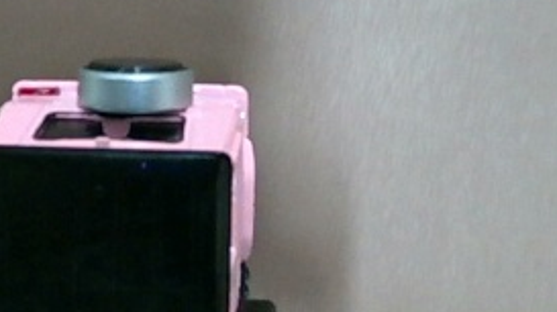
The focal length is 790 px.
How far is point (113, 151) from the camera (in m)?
0.119
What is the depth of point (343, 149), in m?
0.171
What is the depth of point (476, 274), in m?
0.172
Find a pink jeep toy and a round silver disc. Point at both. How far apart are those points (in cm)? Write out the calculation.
Pink jeep toy: pixel (111, 278), depth ≈ 12.0 cm
Round silver disc: pixel (131, 86), depth ≈ 13.2 cm
Offset across the image ≈ 2.9 cm
Depth offset = 13.2 - 12.0 = 1.2 cm
Straight-line distance = √(offset across the image² + depth offset²) = √(2.9² + 1.2²) = 3.1 cm
